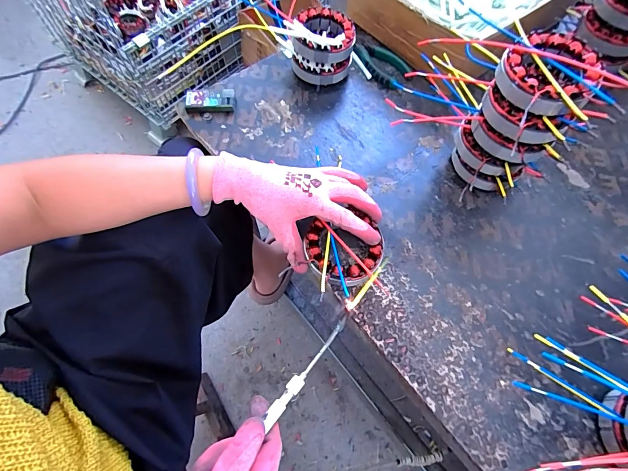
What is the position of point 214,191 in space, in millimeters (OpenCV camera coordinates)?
(-100, -44, 351)

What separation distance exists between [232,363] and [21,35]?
161.9cm

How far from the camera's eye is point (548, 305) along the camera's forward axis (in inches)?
15.26

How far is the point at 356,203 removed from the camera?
0.38 meters

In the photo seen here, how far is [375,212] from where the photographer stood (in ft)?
1.26

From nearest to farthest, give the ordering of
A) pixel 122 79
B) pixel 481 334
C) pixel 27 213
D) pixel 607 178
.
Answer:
pixel 27 213 → pixel 481 334 → pixel 607 178 → pixel 122 79

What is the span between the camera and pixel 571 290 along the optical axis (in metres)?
0.40

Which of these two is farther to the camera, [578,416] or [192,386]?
[192,386]

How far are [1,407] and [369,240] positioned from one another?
0.33 meters

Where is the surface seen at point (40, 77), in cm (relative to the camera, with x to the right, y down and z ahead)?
(-104.3, -60.2, 133.0)

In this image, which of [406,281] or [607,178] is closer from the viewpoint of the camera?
[406,281]

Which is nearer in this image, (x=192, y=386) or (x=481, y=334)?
(x=481, y=334)

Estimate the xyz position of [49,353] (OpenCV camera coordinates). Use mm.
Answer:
(-279, 124, 367)

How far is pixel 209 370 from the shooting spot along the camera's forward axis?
0.87m

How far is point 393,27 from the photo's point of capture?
1.705 feet

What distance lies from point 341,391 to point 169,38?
40.68 inches

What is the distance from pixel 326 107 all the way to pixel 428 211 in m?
0.21

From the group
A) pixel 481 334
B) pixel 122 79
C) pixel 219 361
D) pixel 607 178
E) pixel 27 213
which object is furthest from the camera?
pixel 122 79

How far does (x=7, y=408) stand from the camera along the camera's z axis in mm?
262

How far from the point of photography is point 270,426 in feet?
0.97

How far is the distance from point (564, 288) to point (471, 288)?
0.353 ft

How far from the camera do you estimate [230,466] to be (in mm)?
253

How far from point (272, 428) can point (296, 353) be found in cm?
60.8
